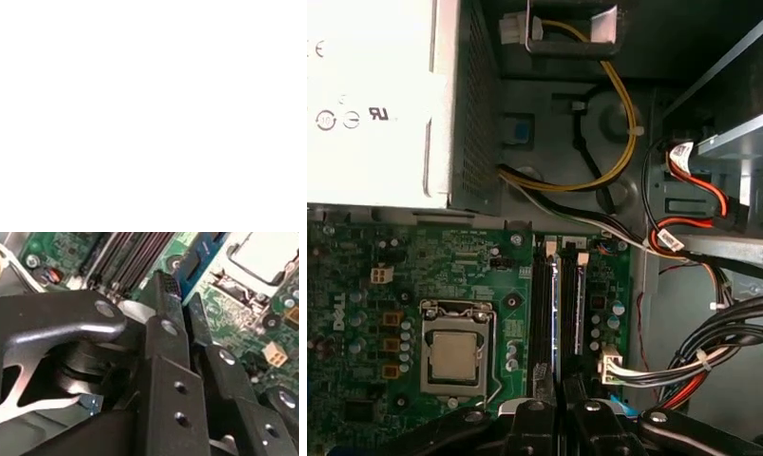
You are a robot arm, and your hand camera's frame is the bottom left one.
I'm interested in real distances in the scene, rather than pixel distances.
* **est. distance the spot at (74, 432) to the spot at (224, 431):** 0.040 m.
* **the spot at (63, 377) vs the spot at (289, 377) nearer camera:** The spot at (63, 377).
* **3D dist the spot at (209, 232) to the spot at (63, 377):** 0.089 m.
* **the spot at (74, 432) range from camera:** 0.082 m.
* **camera proximity the spot at (228, 394) vs the spot at (203, 331):** The spot at (228, 394).
* **viewer distance to the spot at (209, 232):** 0.168 m.
* **the spot at (224, 431) distance to camera:** 0.105 m.
